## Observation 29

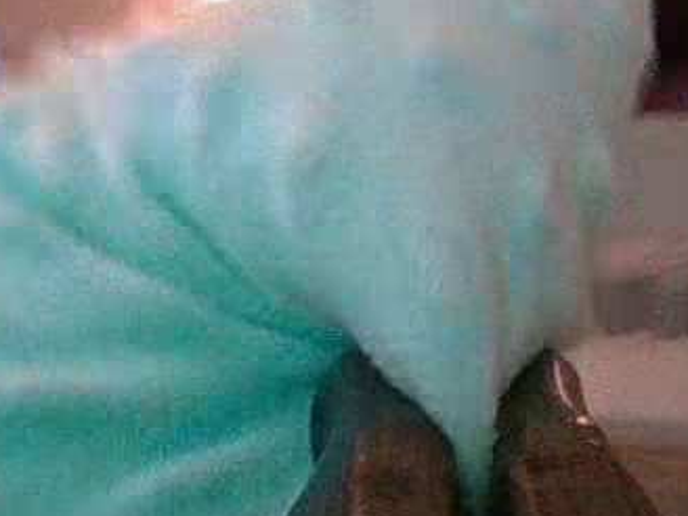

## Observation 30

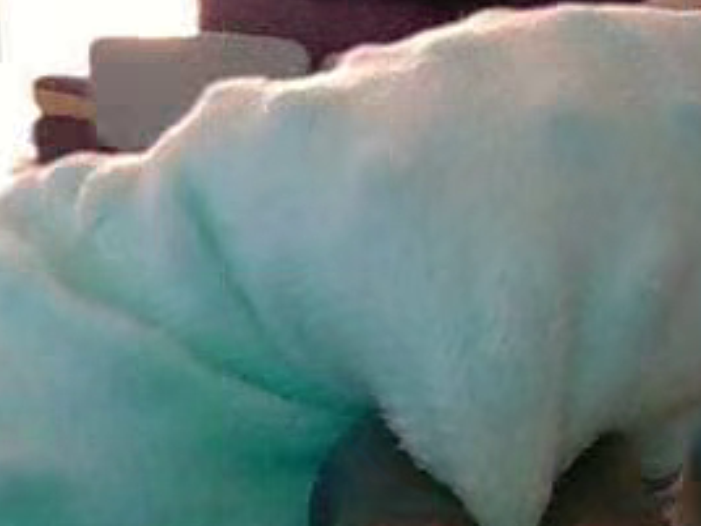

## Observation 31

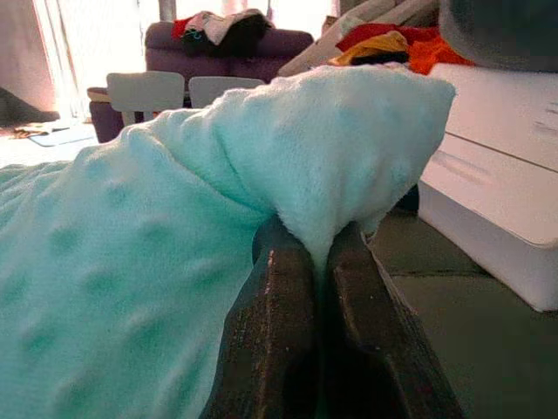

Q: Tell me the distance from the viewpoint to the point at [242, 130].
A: 10.1 centimetres.
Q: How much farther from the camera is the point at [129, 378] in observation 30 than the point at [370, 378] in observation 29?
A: 2.1 centimetres.
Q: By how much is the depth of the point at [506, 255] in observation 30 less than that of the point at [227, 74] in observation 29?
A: 2.3 centimetres.
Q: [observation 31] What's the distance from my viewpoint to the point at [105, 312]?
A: 8.8 centimetres.
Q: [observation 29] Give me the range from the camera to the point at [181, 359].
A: 10.5 centimetres.
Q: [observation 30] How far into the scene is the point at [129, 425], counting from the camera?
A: 10.1 centimetres.
